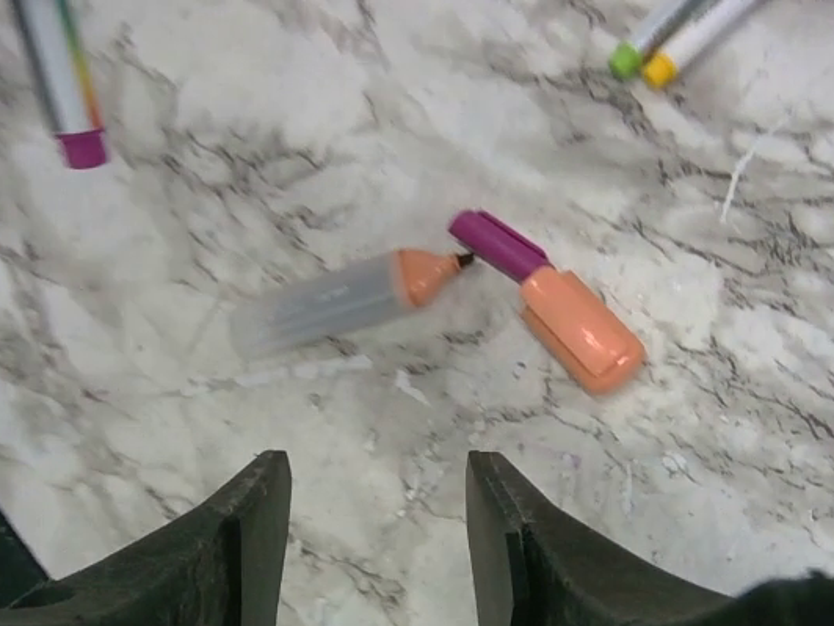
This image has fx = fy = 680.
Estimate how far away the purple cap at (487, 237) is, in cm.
25.1
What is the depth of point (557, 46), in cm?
25.6
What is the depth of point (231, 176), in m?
0.302
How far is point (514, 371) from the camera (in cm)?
24.6
